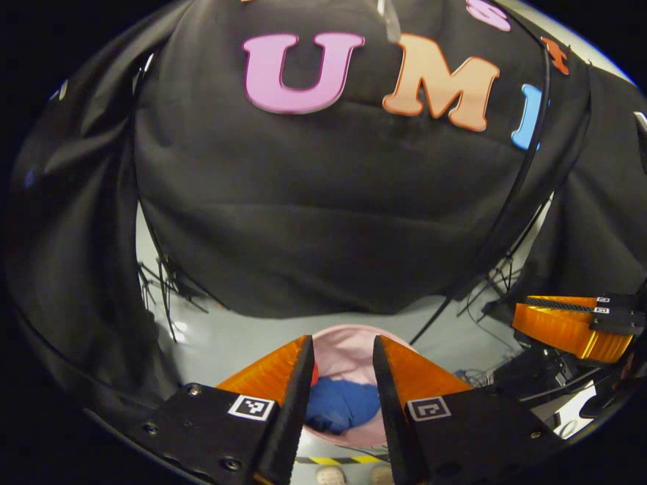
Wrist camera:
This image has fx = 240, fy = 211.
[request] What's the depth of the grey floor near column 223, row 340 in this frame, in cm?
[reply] 91.0 centimeters
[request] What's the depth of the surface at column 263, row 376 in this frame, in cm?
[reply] 10.4 centimeters
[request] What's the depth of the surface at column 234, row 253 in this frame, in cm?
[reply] 71.2 centimeters
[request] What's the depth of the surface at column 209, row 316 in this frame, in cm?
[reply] 97.9 centimeters
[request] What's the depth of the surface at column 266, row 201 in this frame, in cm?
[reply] 62.0 centimeters
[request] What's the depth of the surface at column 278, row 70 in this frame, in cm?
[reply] 42.6 centimeters
